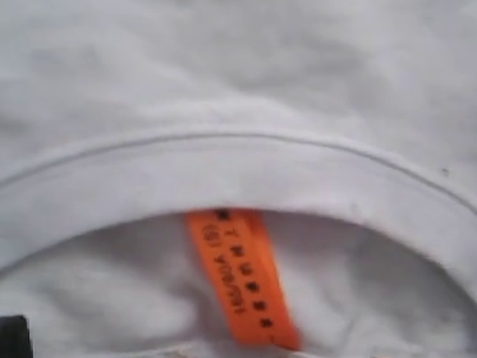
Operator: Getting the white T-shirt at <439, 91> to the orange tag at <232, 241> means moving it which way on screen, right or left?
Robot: left
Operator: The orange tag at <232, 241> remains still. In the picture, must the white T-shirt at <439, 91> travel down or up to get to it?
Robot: down
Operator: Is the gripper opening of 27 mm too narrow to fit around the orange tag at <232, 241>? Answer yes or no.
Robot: no
